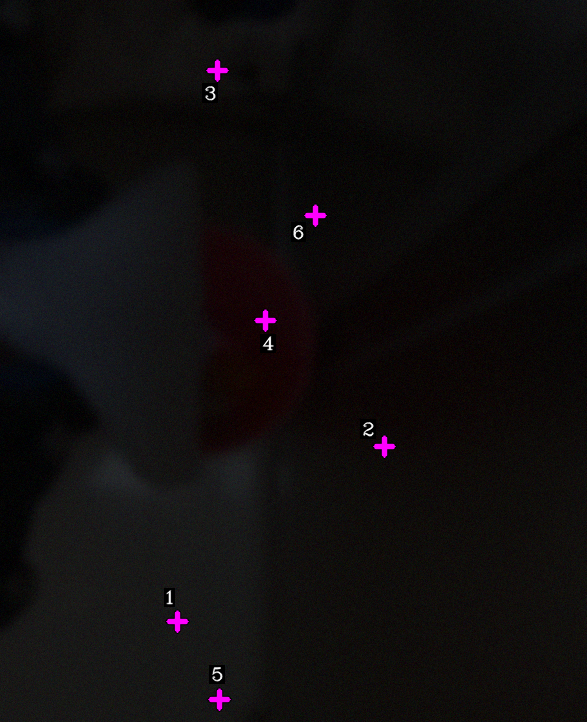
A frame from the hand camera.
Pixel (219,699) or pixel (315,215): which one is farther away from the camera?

I think pixel (219,699).

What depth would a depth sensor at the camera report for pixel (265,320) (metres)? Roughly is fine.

Around 0.49m.

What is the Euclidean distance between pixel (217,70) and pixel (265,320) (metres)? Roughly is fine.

I'd say 0.35m.

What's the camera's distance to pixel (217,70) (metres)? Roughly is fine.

Close to 0.55m.

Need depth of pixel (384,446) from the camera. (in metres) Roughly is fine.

0.30m.

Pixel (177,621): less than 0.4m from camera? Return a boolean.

False

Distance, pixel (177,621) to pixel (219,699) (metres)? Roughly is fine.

It comes to 0.15m.

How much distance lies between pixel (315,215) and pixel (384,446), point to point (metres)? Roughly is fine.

Straight line: 0.28m.

